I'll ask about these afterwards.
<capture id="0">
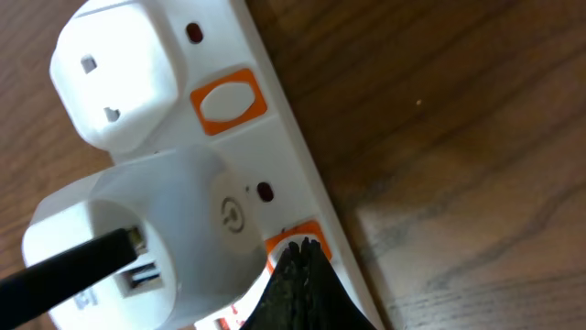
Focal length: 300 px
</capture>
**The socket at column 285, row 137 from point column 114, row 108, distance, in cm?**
6.0

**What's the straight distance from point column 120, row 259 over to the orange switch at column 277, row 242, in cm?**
4.9

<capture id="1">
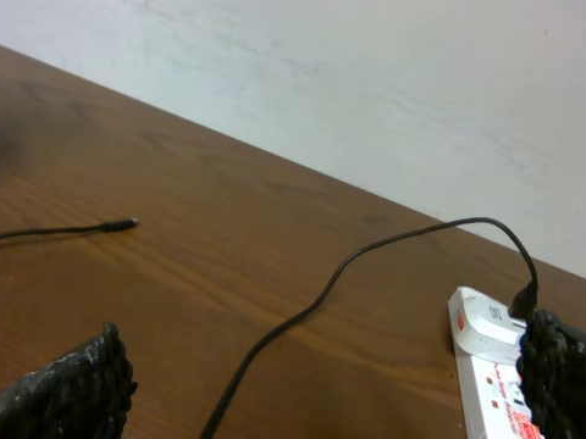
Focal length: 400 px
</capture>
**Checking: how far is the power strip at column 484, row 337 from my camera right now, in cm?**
31.5

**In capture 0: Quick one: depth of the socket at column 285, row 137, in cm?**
9.8

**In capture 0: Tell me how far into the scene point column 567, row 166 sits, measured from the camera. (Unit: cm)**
9.4

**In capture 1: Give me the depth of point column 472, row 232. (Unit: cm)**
60.2

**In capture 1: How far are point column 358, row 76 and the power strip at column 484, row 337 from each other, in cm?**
38.4

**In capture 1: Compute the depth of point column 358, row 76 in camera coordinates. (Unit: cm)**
54.9

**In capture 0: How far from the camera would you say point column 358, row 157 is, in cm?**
11.1

